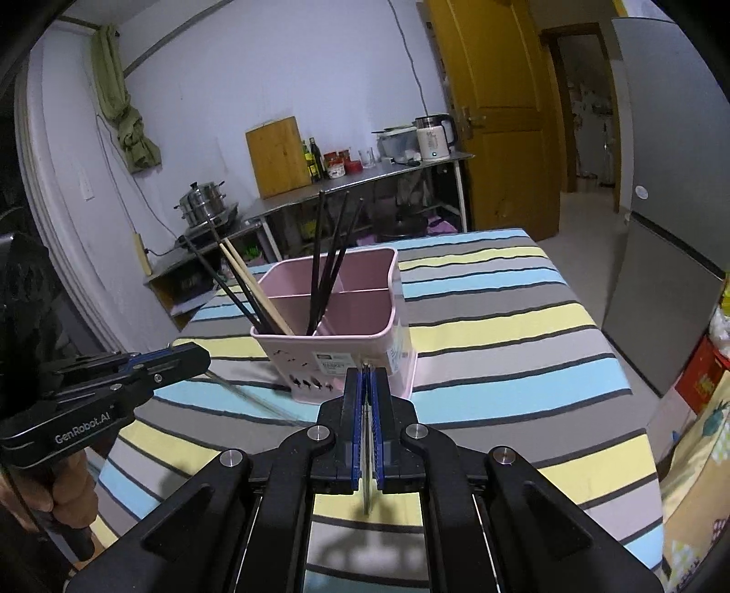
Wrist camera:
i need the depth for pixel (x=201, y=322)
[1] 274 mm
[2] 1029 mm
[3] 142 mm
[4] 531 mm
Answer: [4] 531 mm
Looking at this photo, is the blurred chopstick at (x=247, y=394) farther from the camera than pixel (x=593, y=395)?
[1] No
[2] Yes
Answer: [2] Yes
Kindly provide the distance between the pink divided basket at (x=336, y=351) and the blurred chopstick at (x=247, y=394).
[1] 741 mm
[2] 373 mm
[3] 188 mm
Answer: [3] 188 mm
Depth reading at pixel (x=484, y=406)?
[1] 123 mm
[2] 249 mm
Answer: [2] 249 mm
